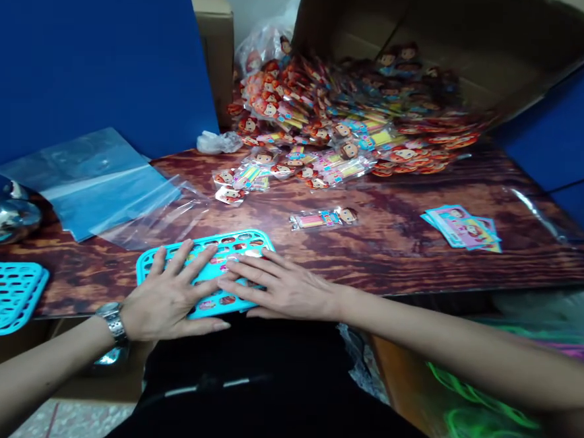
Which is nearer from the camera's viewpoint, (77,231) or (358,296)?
(358,296)

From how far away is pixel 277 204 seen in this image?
480mm

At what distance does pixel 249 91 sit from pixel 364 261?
0.565 meters

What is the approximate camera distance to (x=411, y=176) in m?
0.579

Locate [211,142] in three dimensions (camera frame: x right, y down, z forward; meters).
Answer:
(-0.195, -0.247, 0.473)

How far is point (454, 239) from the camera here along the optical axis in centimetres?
49.1

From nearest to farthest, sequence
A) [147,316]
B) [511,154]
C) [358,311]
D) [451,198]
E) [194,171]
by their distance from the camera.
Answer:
[147,316]
[358,311]
[194,171]
[451,198]
[511,154]

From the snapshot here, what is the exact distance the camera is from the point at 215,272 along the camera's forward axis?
0.281 m

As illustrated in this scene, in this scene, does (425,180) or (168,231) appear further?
(425,180)

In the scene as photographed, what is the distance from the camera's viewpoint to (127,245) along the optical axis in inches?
14.44

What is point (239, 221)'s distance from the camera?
1.445 feet

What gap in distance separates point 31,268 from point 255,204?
18.62 inches

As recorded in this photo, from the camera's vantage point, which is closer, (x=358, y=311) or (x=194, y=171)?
(x=358, y=311)

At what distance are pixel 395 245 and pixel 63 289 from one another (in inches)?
25.55

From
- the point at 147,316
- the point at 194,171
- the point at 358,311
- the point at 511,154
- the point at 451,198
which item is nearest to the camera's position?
the point at 147,316

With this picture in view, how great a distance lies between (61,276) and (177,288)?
30.7 cm

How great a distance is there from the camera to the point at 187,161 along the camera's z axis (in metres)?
0.511

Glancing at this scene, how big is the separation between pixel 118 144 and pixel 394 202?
64.8 centimetres

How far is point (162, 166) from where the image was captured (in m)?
0.493

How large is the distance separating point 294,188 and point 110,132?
439mm

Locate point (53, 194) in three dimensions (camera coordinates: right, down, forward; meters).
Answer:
(-0.542, -0.074, 0.376)

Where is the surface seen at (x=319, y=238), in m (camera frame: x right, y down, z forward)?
(0.051, 0.054, 0.448)

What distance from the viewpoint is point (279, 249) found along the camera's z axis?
1.379 feet
